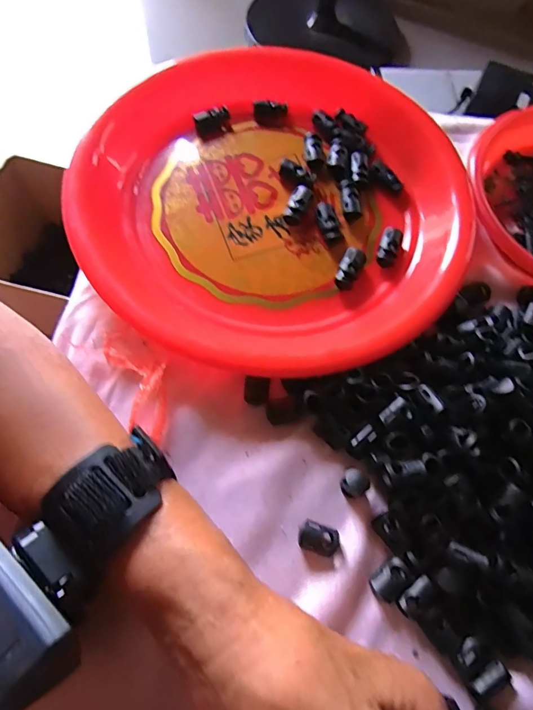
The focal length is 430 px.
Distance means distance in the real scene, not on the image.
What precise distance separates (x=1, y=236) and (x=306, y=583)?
799 mm

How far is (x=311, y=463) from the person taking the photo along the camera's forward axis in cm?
24.1

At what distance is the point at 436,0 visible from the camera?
3.959ft

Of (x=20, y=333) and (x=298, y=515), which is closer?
(x=20, y=333)

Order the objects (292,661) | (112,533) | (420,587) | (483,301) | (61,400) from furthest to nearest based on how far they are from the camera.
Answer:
(483,301) → (420,587) → (61,400) → (112,533) → (292,661)

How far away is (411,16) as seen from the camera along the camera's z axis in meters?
1.18

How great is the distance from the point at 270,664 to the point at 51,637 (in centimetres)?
7.8

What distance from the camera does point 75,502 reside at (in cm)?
16.6

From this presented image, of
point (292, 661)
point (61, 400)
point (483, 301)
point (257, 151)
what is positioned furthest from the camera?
point (257, 151)

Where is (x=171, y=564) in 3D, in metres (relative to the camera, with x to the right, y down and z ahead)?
(-0.035, 0.078, 0.161)

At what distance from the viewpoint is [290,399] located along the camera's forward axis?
25.0cm

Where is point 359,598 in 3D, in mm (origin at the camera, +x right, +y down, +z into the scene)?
(47, 122, 217)

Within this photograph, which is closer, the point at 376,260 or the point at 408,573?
the point at 408,573

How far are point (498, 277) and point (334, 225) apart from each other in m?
0.12

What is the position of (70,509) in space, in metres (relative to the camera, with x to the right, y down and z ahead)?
(-0.076, 0.060, 0.167)

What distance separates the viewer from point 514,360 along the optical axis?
0.25 metres

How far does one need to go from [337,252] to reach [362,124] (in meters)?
0.12

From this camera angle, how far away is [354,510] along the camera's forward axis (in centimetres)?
23.4

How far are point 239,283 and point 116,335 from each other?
3.28 inches

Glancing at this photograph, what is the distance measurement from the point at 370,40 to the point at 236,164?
111.3 centimetres

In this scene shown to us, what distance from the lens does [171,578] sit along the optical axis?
0.16 meters

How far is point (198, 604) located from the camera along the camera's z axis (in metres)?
0.15

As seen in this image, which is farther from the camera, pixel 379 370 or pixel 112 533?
pixel 379 370
